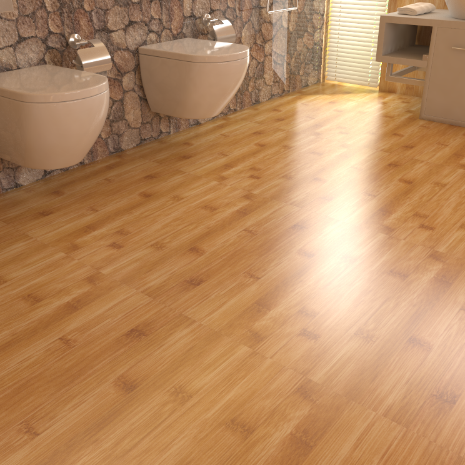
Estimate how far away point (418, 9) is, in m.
3.327
